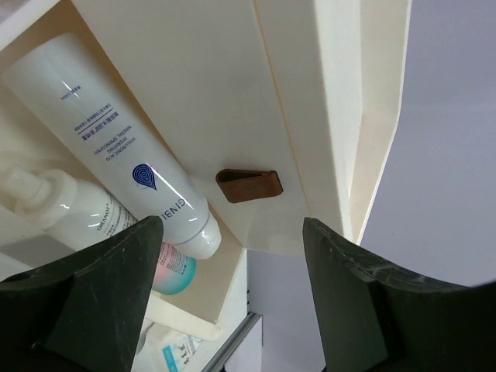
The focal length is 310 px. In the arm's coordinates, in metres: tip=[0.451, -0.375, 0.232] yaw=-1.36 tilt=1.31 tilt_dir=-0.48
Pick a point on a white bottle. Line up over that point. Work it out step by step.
White bottle: pixel (85, 115)
Spot straight below the gripper: (115, 214)
Offset right in the image ≈ -0.024 m
Offset up in the image ≈ 0.053 m
Image right, in the arm's axes = (cos(yaw), sin(yaw)) = (cos(-1.36), sin(-1.36)) = (0.209, -0.978)
Image up, in the arm's axes = (-sin(yaw), cos(yaw)) = (0.978, 0.209)
Move = offset right × image right + offset up × image up = -0.024 × (0.209, -0.978) + 0.053 × (0.978, 0.209) = (0.047, 0.035) m
New position = tip + move = (0.451, -0.375) + (0.047, 0.035) = (0.498, -0.340) m
Distance to move = √(0.047² + 0.035²) = 0.059 m
Lined up before the move (within 0.02 m)? 0.059 ≥ 0.02, so no
